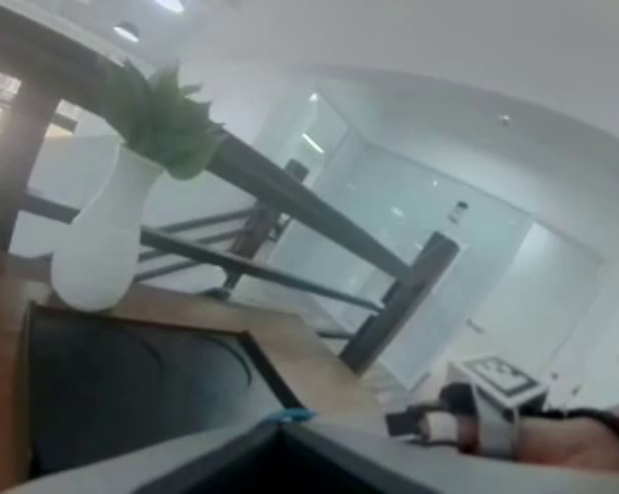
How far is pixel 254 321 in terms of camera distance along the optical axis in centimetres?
59.4

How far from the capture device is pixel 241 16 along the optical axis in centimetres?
397.4

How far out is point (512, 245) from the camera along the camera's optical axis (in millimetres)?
3102

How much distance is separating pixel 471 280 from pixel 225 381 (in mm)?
3574

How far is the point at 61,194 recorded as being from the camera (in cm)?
145.3

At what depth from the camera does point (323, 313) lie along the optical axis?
393.9cm

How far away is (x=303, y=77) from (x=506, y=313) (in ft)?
11.558

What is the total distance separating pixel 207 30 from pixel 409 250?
514.6cm

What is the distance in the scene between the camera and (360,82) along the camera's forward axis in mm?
2499

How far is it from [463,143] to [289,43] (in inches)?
94.40

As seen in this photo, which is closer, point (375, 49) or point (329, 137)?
point (375, 49)

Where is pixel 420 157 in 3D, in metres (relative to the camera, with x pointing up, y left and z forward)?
(1.207, -1.489, 3.873)

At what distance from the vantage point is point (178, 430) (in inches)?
7.04

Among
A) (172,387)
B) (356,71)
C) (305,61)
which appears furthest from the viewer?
(305,61)

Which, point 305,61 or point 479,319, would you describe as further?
point 479,319

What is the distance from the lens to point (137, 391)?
0.186 metres

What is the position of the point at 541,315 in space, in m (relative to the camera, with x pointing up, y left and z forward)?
(-0.668, -2.538, 2.784)

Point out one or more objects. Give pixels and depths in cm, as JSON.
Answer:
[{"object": "container", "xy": [127, 379], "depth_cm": 18.9}, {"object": "green plant", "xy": [159, 116], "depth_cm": 26.8}]
